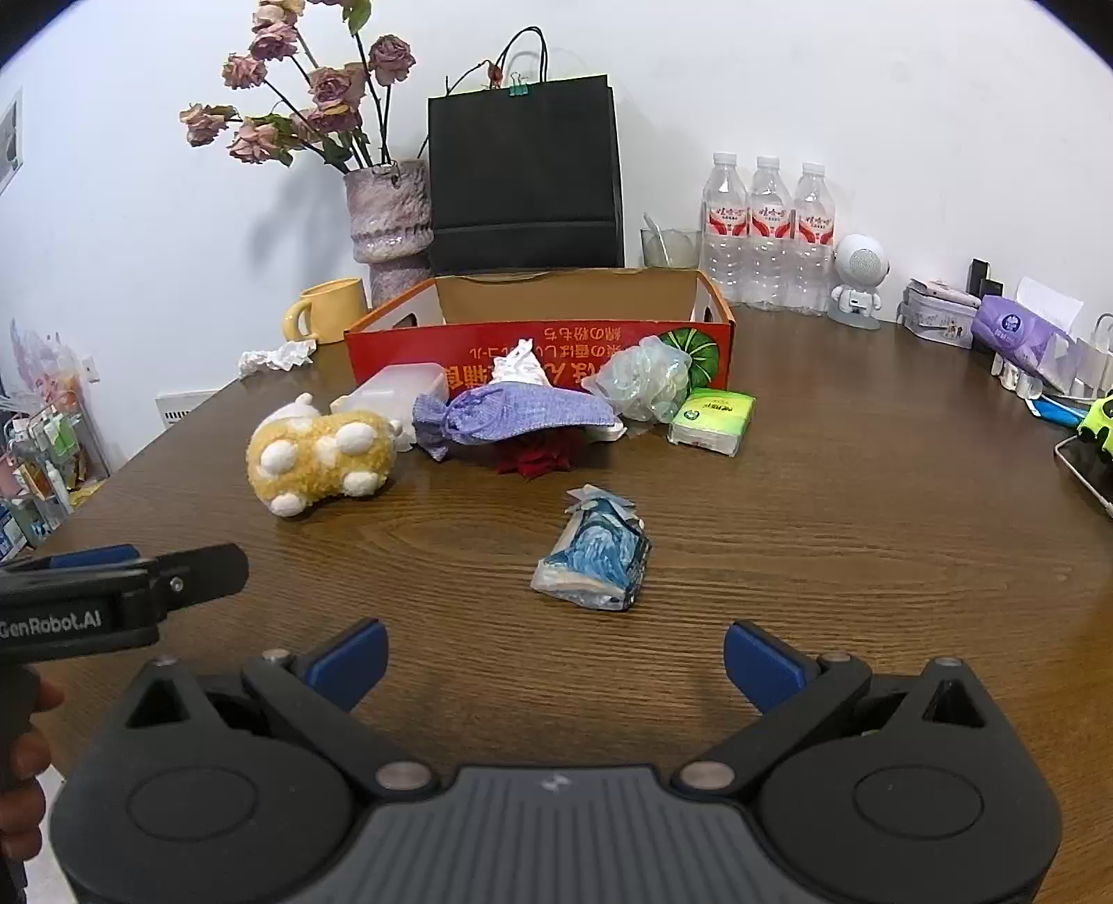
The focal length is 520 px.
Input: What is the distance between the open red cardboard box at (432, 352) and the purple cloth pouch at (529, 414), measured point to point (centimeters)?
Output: Straight line: 16.2cm.
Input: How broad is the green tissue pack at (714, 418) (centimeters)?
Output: Probably around 5.1cm.
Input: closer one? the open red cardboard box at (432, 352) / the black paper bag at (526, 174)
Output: The open red cardboard box.
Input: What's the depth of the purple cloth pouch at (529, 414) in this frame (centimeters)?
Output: Approximately 30.4cm.
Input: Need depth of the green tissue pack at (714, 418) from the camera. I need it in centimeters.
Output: 35.0cm.
